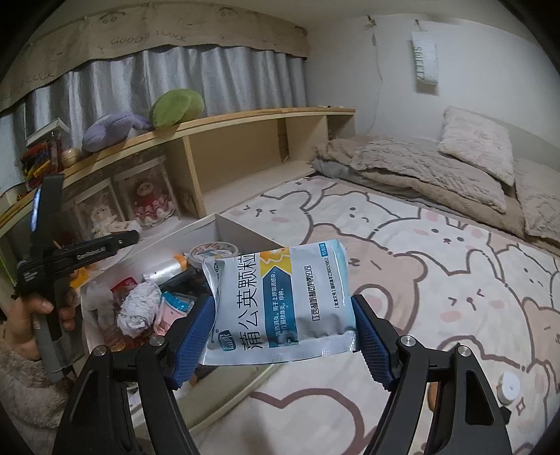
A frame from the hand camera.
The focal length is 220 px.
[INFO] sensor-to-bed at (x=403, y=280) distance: 39.5 centimeters.
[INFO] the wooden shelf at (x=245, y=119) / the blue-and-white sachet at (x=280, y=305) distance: 63.8 centimeters.
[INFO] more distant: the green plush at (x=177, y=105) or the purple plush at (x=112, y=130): The green plush.
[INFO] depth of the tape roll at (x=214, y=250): 39.4 centimeters.
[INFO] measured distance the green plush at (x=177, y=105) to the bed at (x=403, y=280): 64.1 centimeters.
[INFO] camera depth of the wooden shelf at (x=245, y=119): 58.5 centimeters.
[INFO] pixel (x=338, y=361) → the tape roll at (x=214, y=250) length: 28.9 centimeters.
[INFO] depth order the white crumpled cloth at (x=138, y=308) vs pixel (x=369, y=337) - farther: The white crumpled cloth at (x=138, y=308).
